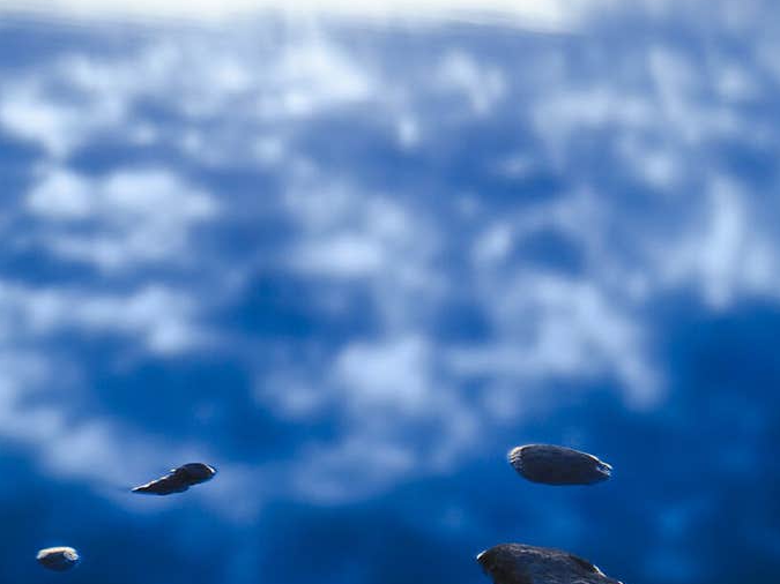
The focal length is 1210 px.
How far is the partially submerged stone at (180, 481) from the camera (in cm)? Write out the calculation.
Edges: (137, 495), (210, 465)
Physical size ~ 31.4 cm
Size in the image = sqrt((210 - 137)**2 + (495 - 465)**2) = 79 px
Distance from the camera = focal length * physical size / size in the image = 1210 * 31.4 / 79 = 480.9 cm
